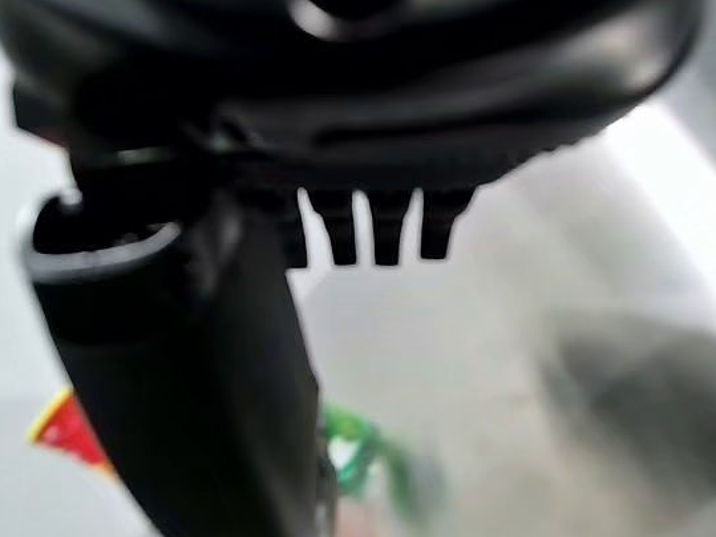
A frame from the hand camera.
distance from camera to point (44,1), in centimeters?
From where the picture was taken, point (44,1) is about 4.9 cm away.
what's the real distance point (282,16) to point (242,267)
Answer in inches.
Straight-line distance, point (282,16) to point (242,267): 1.5 in.
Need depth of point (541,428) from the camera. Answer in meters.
The camera sees point (541,428) at a depth of 0.135 m.
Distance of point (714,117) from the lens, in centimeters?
From where the picture was taken, point (714,117) is about 13.1 cm away.
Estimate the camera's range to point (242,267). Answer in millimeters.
The distance from the camera to point (242,267) is 69 mm.
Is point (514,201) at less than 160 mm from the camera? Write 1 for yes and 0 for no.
0
